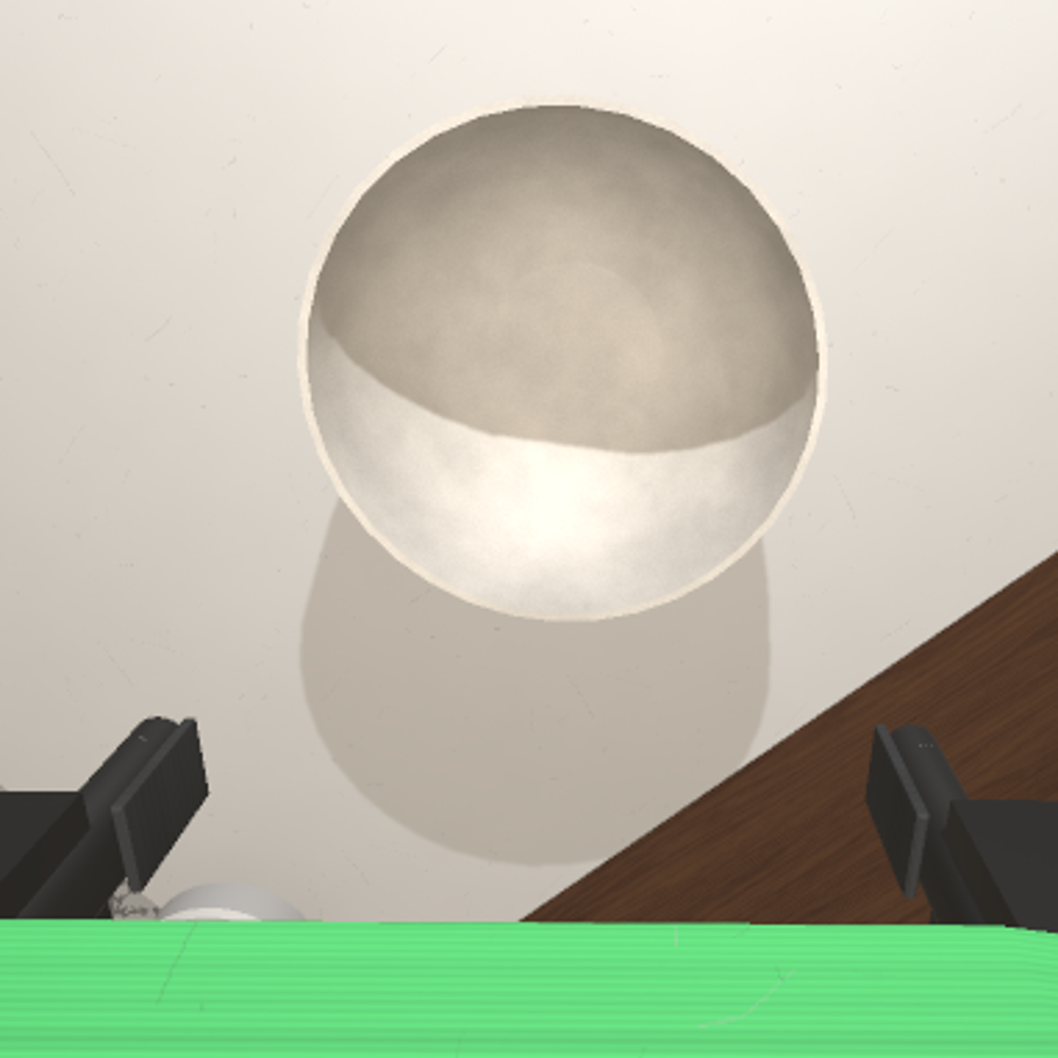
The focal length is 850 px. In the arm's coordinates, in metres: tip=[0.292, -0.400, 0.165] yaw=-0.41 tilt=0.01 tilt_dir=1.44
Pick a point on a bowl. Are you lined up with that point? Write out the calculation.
Bowl: pixel (562, 356)
Where the gripper would land: (598, 380)
Offset right in the picture ≈ -0.014 m
Offset up in the picture ≈ 0.010 m
Picture right, in the arm's axes = (cos(yaw), sin(yaw)) = (cos(-0.41), sin(-0.41)) = (0.917, -0.399)
Picture up, in the arm's axes = (-sin(yaw), cos(yaw)) = (0.399, 0.917)
Move = offset right · picture right + offset up · picture up = -0.014 · (0.917, -0.399) + 0.010 · (0.399, 0.917) = (-0.009, 0.015) m
New position = tip + move = (0.292, -0.400) + (-0.009, 0.015) = (0.283, -0.385) m
Distance to move = √((-0.009)² + 0.015²) = 0.017 m
Lined up (within 0.02 m)? 0.017 < 0.02, so yes
